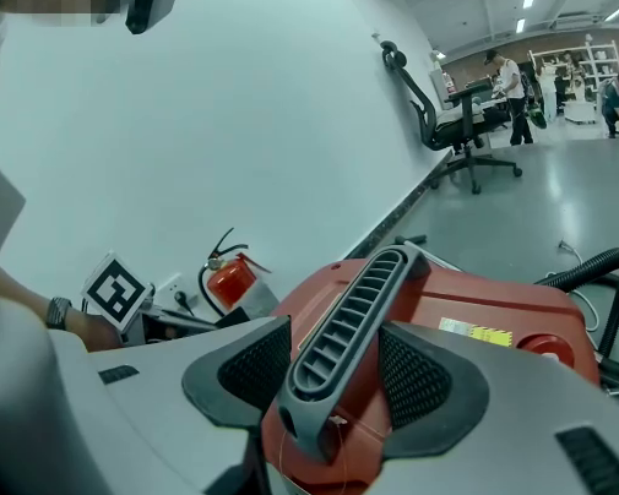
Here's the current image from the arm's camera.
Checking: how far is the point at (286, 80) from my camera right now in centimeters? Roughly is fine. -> Its depth is about 60 centimeters.
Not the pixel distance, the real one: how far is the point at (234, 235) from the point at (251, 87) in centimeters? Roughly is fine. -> Close to 56 centimeters.
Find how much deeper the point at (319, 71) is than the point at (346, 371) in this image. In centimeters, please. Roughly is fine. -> The point at (319, 71) is farther by 59 centimeters.
